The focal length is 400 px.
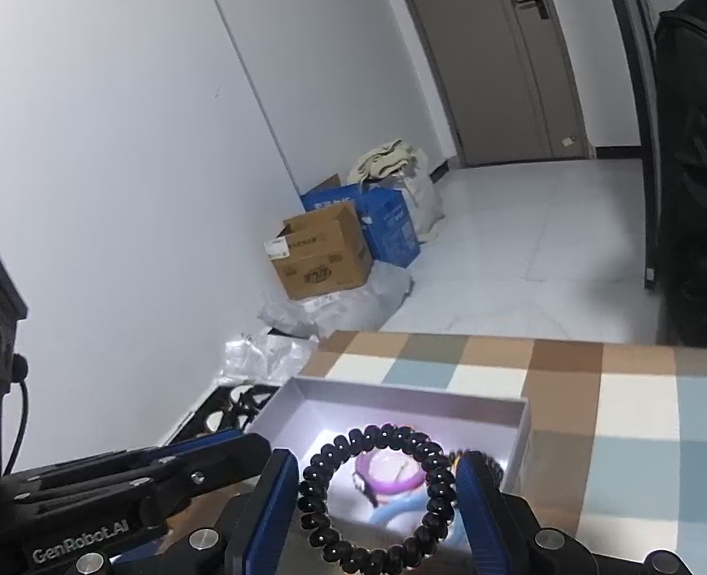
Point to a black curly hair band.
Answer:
(378, 500)

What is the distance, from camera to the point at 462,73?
2.149 meters

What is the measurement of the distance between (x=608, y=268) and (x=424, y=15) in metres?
1.904

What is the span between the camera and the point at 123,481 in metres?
0.105

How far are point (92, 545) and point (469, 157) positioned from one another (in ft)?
8.735

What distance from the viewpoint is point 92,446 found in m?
0.802

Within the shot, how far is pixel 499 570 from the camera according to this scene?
60 millimetres

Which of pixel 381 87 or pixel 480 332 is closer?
pixel 480 332

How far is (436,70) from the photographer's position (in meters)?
2.216

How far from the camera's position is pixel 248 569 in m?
0.061

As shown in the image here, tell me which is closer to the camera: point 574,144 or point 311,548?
point 311,548

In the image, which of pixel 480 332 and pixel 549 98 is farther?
pixel 549 98

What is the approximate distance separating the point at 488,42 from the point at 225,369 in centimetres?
219.0

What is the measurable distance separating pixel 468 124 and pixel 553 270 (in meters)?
1.511

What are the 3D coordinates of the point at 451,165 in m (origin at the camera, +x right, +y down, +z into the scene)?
(0.624, -0.814, 2.526)

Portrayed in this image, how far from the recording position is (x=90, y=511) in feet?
0.274

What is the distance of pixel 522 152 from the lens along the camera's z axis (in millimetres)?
2238

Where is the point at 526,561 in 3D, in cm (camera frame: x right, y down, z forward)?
(3.3, 5.1, 5.9)
